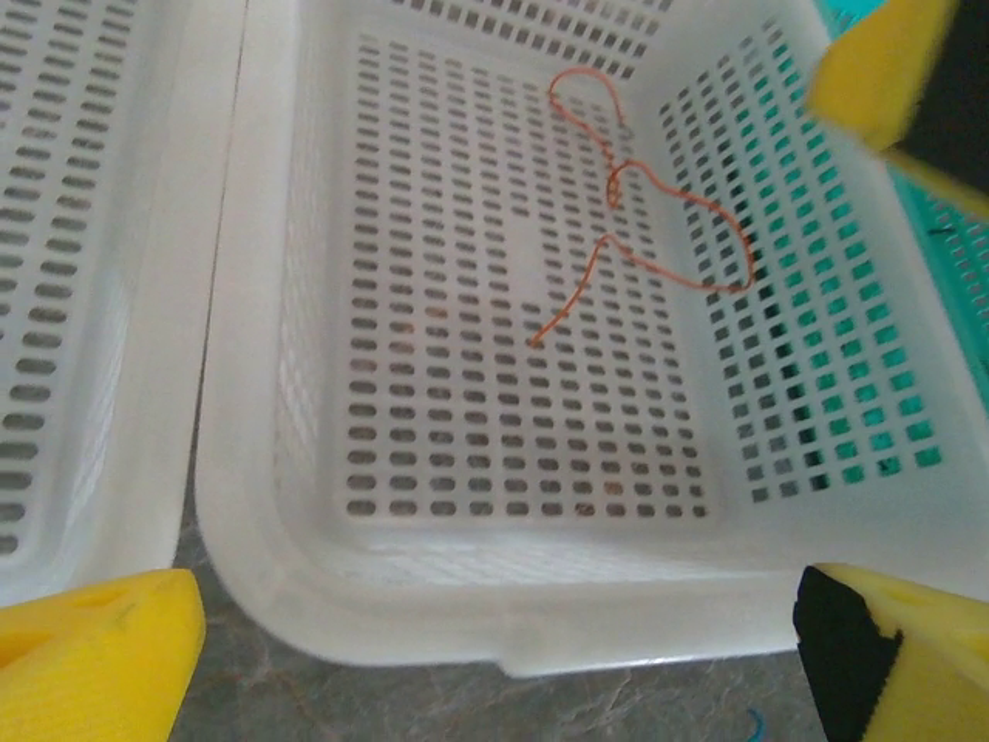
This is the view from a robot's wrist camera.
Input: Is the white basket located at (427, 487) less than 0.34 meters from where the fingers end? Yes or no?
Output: Yes.
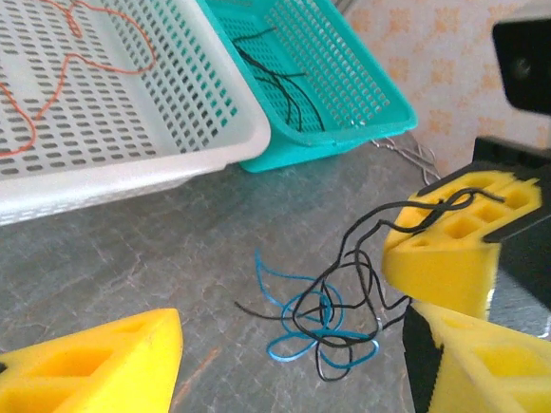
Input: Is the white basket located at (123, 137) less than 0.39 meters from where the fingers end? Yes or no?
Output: Yes.
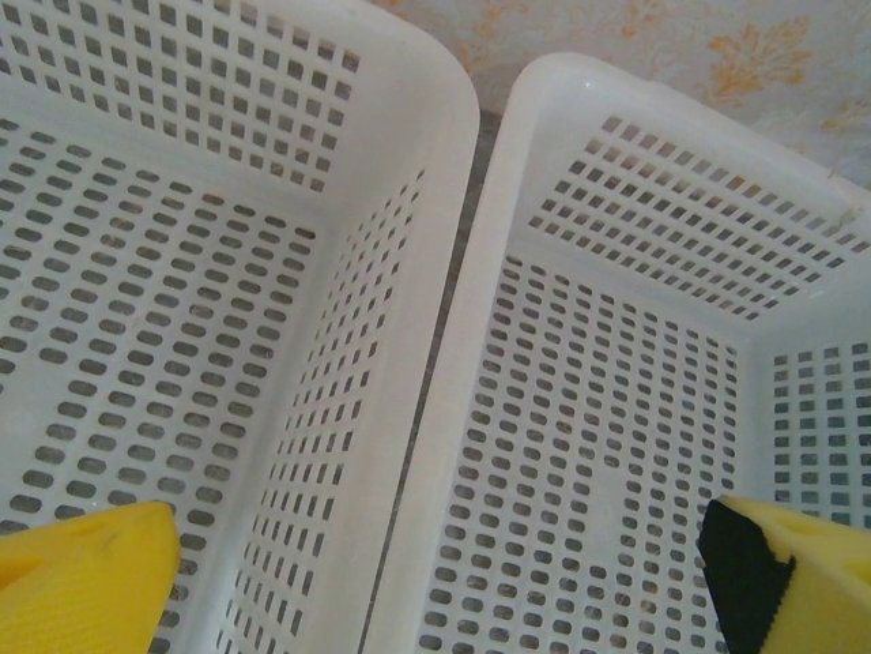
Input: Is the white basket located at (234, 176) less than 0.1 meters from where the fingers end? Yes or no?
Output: No.
